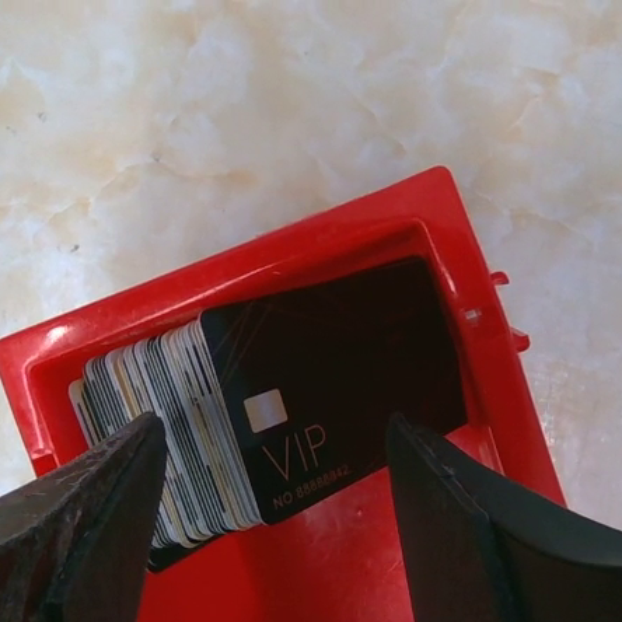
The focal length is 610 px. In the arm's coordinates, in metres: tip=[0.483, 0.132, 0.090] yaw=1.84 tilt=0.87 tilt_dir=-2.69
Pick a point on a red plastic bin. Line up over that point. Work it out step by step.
Red plastic bin: at (283, 601)
Going straight down, the gripper lands at: (278, 423)
Offset right in the picture ≈ -0.014 m
Offset up in the picture ≈ -0.078 m
Picture right, in the arm's axes = (cos(yaw), sin(yaw)) = (cos(1.84), sin(1.84)) = (-0.266, 0.964)
Picture up, in the arm's axes = (-sin(yaw), cos(yaw)) = (-0.964, -0.266)
Move = offset right × picture right + offset up × picture up = -0.014 × (-0.266, 0.964) + (-0.078) × (-0.964, -0.266) = (0.079, 0.007) m
Goal = tip + move = (0.483, 0.132) + (0.079, 0.007) = (0.562, 0.139) m
Length of the move = √(0.079² + 0.007²) = 0.079 m
Lined up before moving (within 0.02 m)? 0.079 ≥ 0.02, so no
